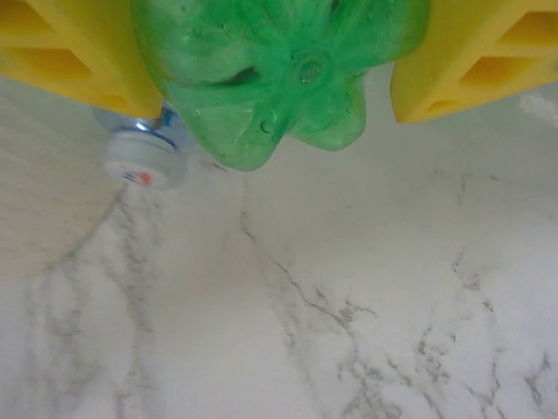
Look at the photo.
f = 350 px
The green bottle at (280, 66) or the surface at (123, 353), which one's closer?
The green bottle at (280, 66)
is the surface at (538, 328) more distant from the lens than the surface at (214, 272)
No
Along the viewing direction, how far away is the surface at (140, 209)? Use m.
0.212 meters
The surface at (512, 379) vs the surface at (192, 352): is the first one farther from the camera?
No
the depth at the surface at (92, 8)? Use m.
0.061 meters
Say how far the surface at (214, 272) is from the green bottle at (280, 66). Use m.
0.122 meters
